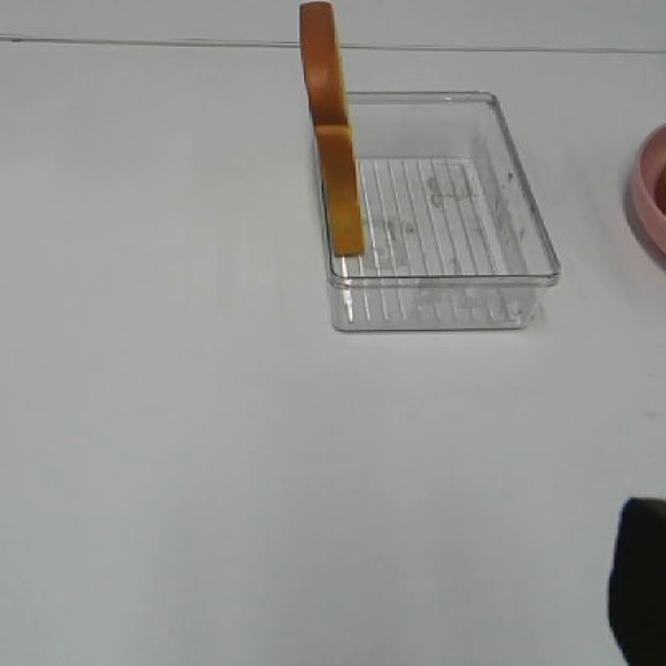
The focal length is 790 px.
What forward advance puts the fingertips level with the bread slice at pixel (337, 145)?
Options: 0.369 m | 0.136 m | 0.224 m
0.369 m
Work out how much the end effector should move sideways and vertically to point at the bread slice at pixel (337, 145).
Options: 0.031 m to the right, 0.021 m down | 0.031 m to the right, 0.021 m up | 0.031 m to the left, 0.021 m down | 0.031 m to the left, 0.021 m up
0.031 m to the right, 0.021 m up
